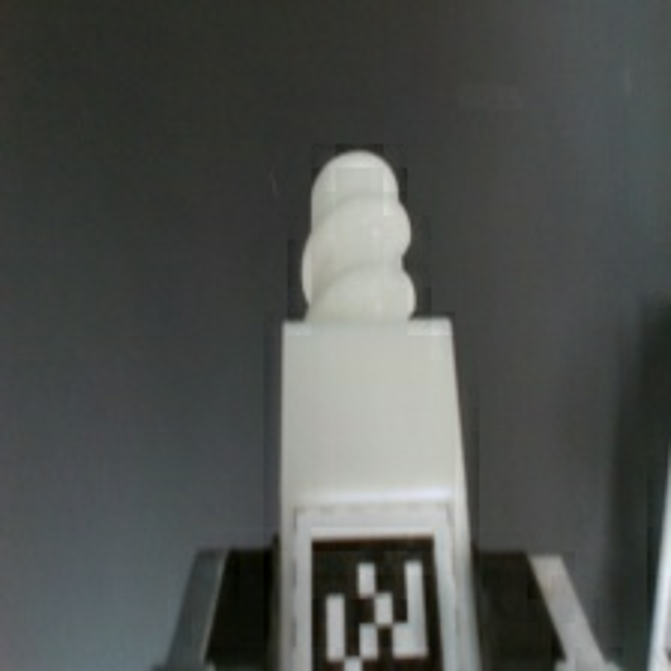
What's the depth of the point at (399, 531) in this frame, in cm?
7.5 centimetres or so.
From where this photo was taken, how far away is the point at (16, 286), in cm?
It's 17.6 centimetres away.
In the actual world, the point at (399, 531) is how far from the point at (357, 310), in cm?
Around 2.3 centimetres.
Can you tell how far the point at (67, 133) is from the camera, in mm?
I'd estimate 175 millimetres.
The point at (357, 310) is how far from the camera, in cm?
It's roughly 8.4 centimetres from the lens.
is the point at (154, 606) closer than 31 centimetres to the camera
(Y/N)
Y
